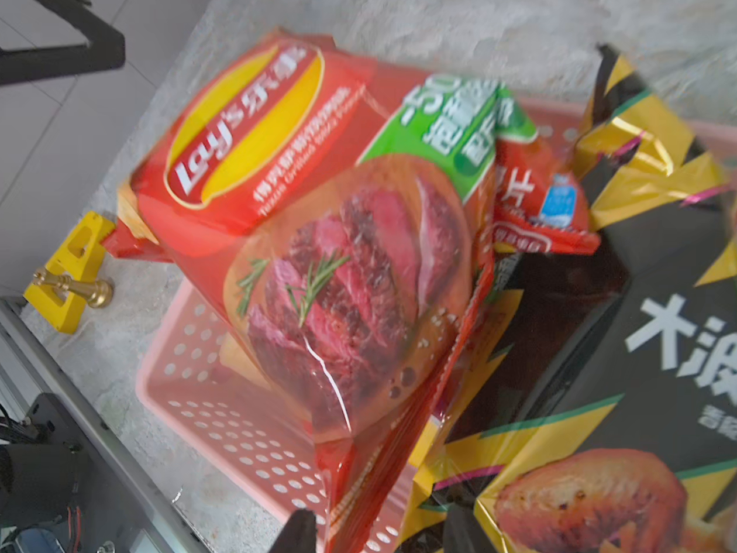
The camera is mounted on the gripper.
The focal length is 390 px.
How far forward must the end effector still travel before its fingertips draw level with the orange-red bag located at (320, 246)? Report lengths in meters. I'd say 0.048 meters.
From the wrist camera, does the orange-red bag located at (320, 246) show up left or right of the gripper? Should be left.
